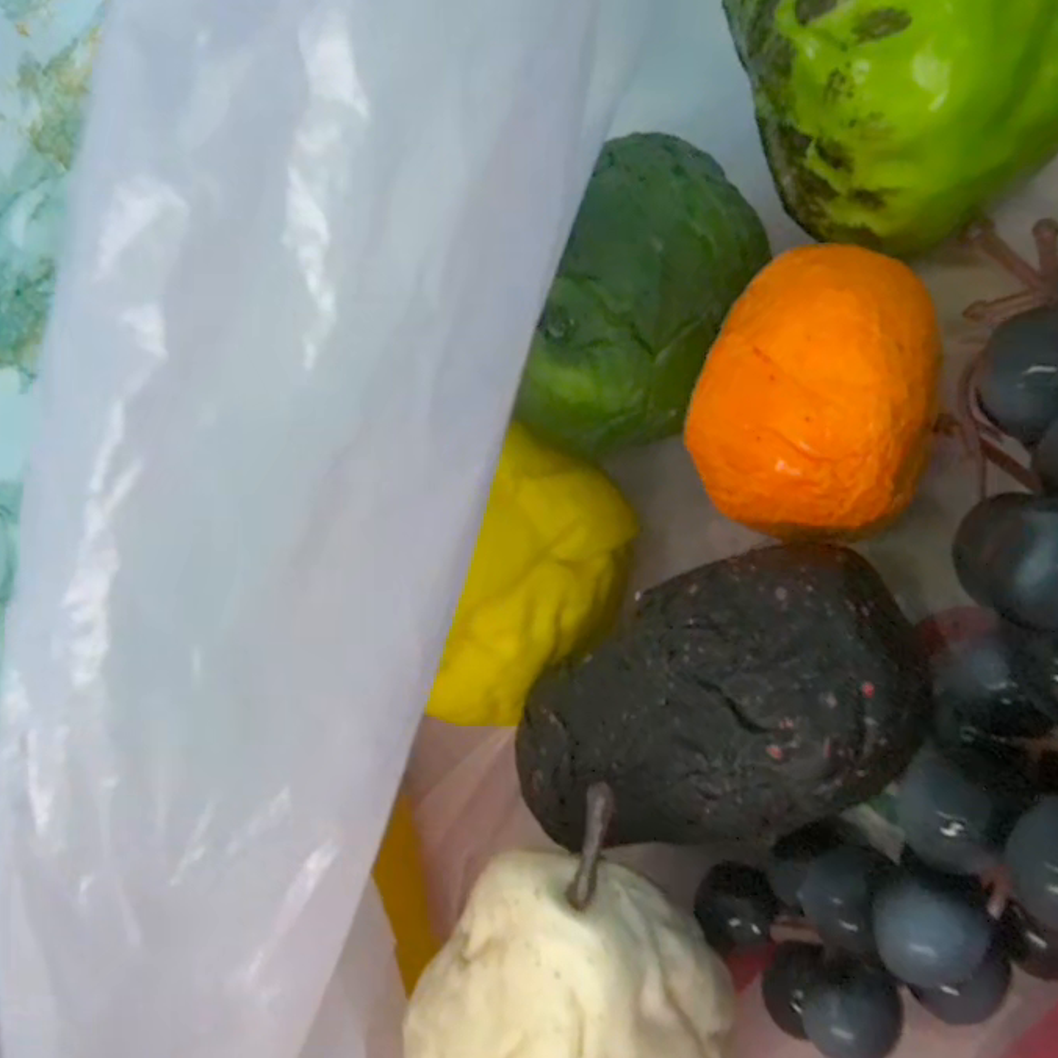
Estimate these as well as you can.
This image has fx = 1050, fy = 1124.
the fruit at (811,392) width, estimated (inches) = 1.6
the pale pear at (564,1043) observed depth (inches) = 6.8
